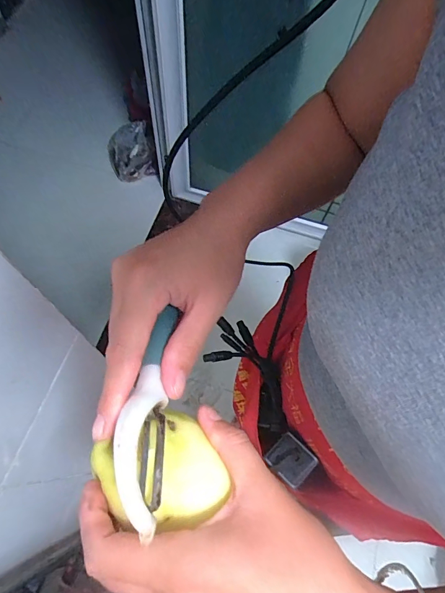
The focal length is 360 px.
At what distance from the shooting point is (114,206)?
5.575 feet

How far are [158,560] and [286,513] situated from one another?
6.7 centimetres

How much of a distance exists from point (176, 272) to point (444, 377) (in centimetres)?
14.9

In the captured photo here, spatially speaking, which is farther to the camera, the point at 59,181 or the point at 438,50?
the point at 59,181

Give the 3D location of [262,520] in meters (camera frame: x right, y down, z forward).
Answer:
(0.020, 0.113, 0.183)

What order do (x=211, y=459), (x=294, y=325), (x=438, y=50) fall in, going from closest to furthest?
(x=438, y=50), (x=211, y=459), (x=294, y=325)

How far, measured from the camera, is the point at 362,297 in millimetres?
201

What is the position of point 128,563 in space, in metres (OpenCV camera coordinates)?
(-0.043, 0.123, 0.167)

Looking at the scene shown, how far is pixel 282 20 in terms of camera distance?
3.331ft

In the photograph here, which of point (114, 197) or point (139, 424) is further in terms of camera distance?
point (114, 197)

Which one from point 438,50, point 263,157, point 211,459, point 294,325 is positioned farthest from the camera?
point 294,325

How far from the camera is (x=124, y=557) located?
0.550 ft

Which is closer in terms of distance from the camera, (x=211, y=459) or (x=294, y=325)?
(x=211, y=459)

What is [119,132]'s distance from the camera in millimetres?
1585

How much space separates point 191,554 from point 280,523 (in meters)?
0.047

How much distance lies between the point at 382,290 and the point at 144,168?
1621mm

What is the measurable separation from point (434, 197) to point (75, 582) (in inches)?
30.54

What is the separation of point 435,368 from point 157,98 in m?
1.397

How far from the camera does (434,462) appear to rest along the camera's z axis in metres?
0.174

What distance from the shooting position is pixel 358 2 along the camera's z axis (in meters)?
0.826

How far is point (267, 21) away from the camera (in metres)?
1.025

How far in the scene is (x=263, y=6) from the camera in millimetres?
967

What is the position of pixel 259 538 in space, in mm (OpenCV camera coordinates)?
(18, 118, 175)
